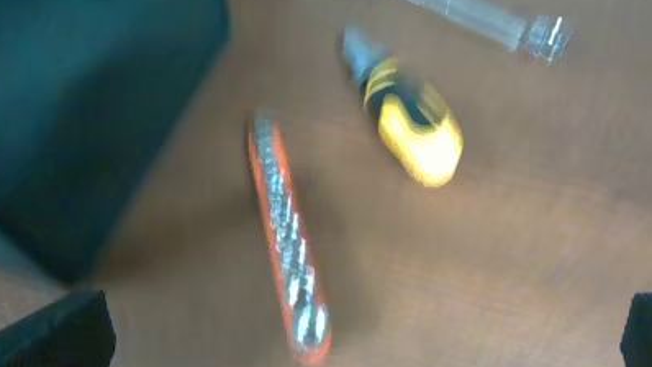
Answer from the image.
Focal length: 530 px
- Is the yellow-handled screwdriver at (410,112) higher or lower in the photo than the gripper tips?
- Higher
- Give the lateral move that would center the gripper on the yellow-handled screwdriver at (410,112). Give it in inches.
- Right 0.9 in
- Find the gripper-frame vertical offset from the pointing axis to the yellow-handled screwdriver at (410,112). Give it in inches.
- Down 1.7 in
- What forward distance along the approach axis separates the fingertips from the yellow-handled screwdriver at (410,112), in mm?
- Approx. 195 mm
